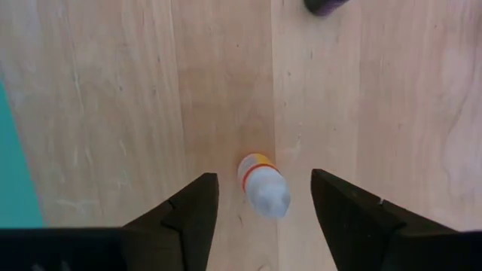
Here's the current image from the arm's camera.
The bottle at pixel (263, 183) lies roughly 0.5 cm from the fingertips.
